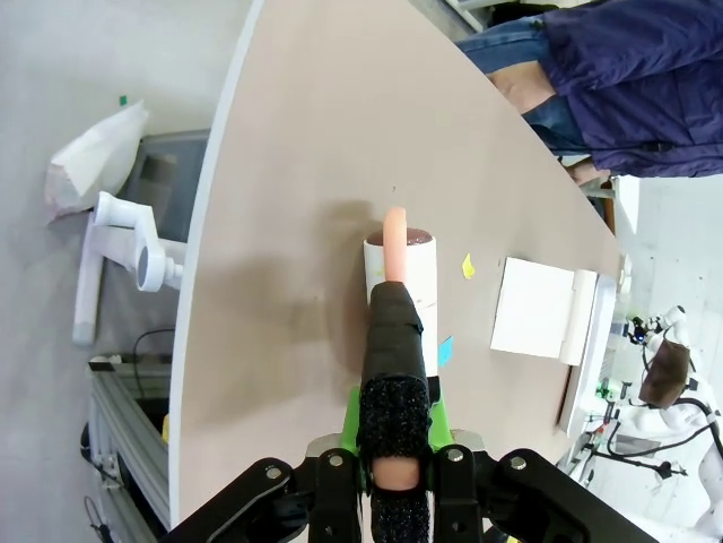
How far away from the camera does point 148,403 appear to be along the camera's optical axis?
32.72 inches

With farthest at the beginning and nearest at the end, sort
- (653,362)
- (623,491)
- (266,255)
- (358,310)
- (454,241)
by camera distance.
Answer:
(623,491) > (653,362) > (454,241) > (358,310) > (266,255)

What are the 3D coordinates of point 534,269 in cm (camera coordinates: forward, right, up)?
(43.0, 19.3, 0.9)

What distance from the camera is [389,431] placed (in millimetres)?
106

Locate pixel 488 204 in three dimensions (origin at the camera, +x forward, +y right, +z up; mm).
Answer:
(387, 125, 73)

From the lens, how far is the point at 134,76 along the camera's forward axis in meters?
0.834

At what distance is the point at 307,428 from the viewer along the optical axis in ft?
0.837

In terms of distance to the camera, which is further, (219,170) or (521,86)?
(521,86)

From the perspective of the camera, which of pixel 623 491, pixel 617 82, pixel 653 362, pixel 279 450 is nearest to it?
pixel 279 450

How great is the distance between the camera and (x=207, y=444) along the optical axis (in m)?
0.202

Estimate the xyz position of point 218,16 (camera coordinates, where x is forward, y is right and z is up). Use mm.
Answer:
(958, -407, 745)

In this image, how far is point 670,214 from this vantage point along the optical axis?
3286mm

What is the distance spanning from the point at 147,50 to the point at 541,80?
3.018 ft

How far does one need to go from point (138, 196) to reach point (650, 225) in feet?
14.182

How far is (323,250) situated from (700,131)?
63.0cm

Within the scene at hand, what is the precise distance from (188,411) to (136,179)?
876mm

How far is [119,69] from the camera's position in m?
0.800

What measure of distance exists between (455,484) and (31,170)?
1024mm

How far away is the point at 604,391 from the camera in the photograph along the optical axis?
7.330 feet

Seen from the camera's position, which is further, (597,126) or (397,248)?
(597,126)

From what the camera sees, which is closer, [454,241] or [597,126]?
[454,241]

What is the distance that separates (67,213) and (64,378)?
40.0cm

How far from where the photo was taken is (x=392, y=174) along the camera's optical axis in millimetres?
280
